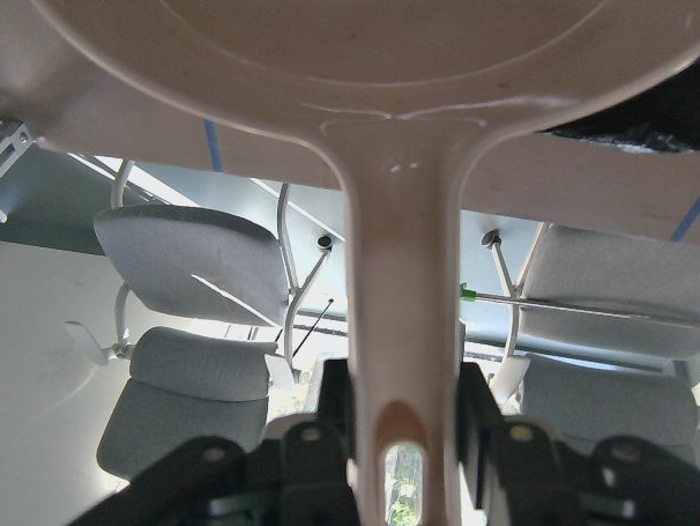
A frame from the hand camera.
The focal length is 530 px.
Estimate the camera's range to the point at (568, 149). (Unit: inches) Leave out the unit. 18.1
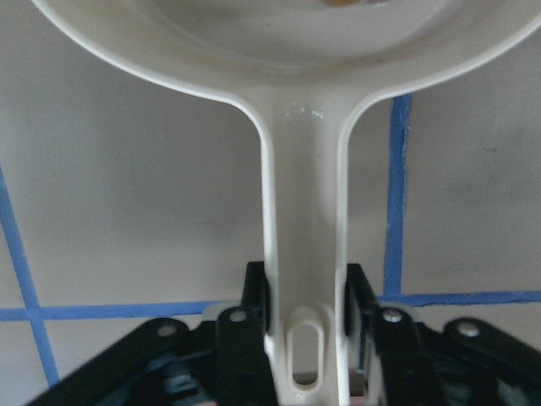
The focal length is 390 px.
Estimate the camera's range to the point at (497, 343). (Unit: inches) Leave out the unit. 3.8
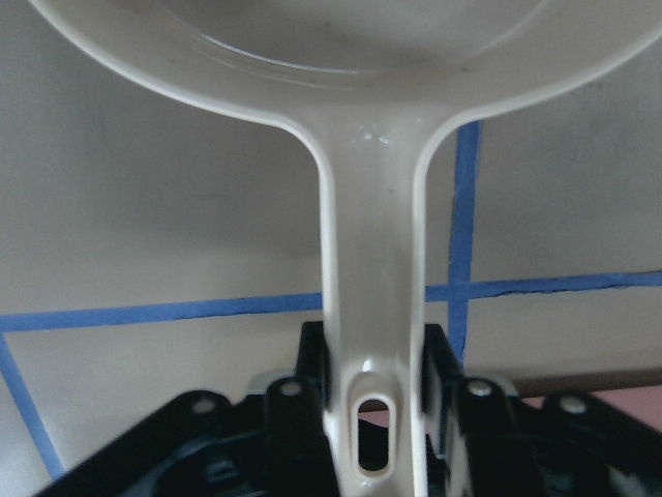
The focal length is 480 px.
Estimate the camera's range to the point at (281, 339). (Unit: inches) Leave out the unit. 9.3
